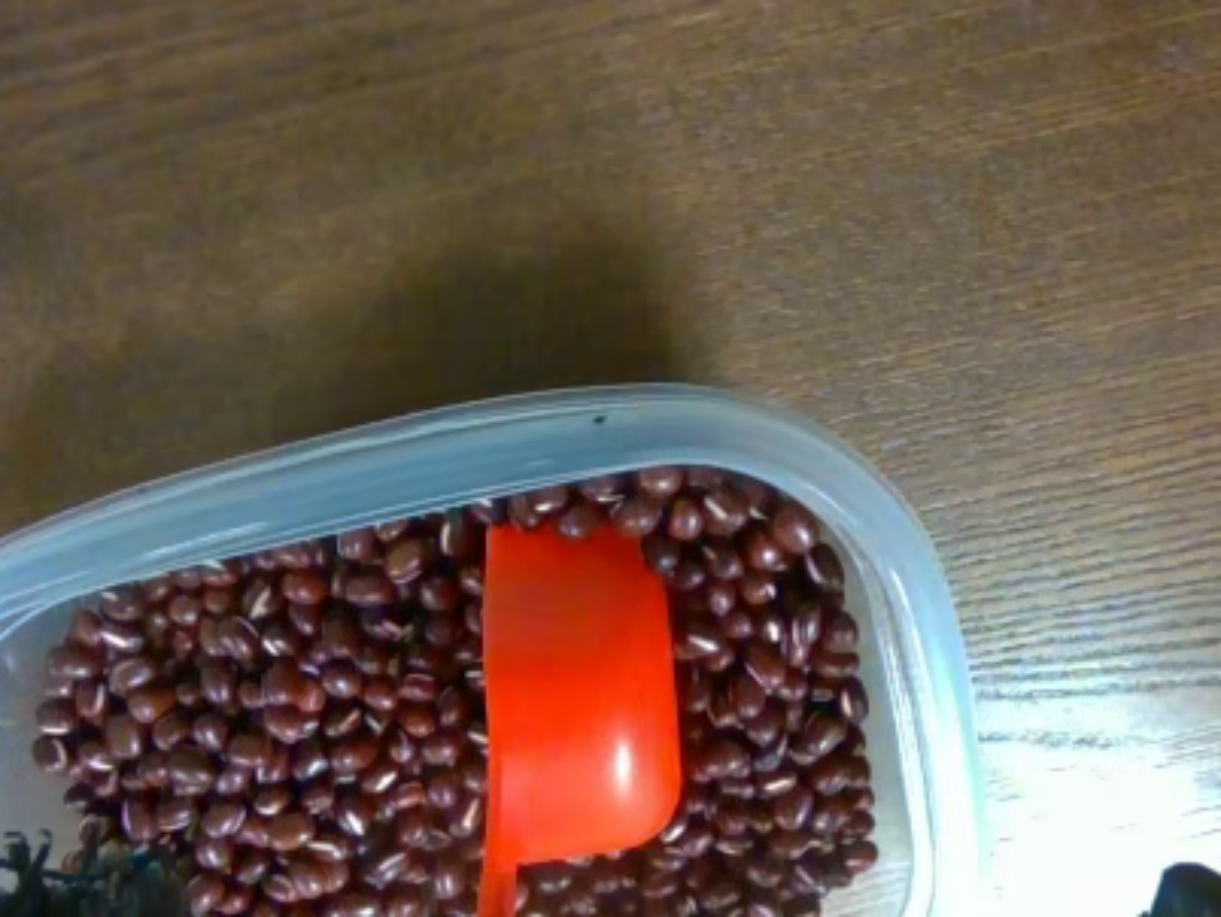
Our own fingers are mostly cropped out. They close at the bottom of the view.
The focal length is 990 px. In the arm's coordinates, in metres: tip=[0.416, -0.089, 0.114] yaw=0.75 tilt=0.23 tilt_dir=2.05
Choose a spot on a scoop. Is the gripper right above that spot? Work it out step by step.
Scoop: at (581, 709)
Going straight down, the gripper lands at: (656, 698)
Gap right in the picture ≈ -0.011 m
Gap up in the picture ≈ 0.000 m
Picture right, in the arm's axes = (cos(yaw), sin(yaw)) = (cos(0.75), sin(0.75)) = (0.732, 0.682)
Picture up, in the arm's axes = (-sin(yaw), cos(yaw)) = (-0.682, 0.732)
Move = gap right × picture right + gap up × picture up = -0.011 × (0.732, 0.682) + 0.000 × (-0.682, 0.732) = (-0.008, -0.008) m
New position = tip + move = (0.416, -0.089) + (-0.008, -0.008) = (0.408, -0.097) m
Distance to move = √((-0.008)² + (-0.008)²) = 0.011 m
Lined up (within 0.02 m)? 0.011 < 0.02, so yes
